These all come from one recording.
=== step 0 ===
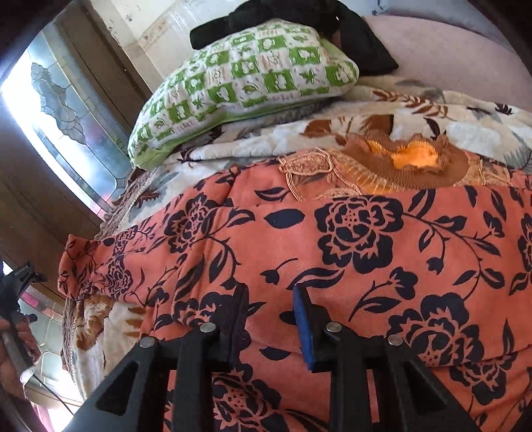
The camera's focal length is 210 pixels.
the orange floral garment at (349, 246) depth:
136 millimeters
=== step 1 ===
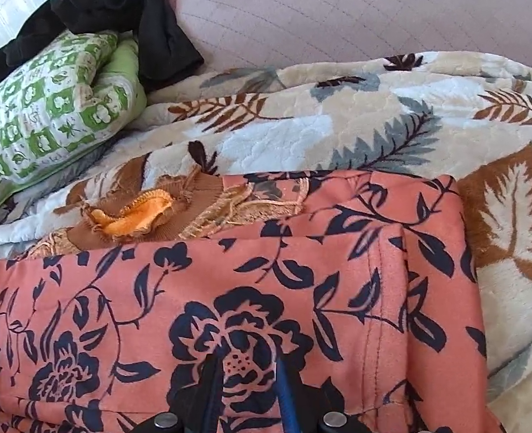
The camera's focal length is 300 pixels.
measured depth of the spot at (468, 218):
181 millimeters
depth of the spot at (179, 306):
158 millimeters
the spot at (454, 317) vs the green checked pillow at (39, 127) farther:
the green checked pillow at (39, 127)
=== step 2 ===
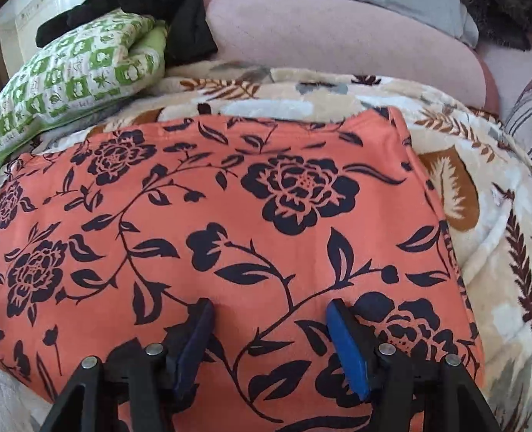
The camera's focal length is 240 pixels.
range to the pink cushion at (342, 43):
329 millimeters
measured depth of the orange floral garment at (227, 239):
132 millimeters
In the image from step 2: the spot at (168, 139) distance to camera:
207 millimeters
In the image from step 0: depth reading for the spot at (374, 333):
100 millimeters
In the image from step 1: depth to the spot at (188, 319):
152 millimeters
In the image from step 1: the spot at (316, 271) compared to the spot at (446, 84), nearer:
the spot at (316, 271)
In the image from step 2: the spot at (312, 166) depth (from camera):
174 millimeters
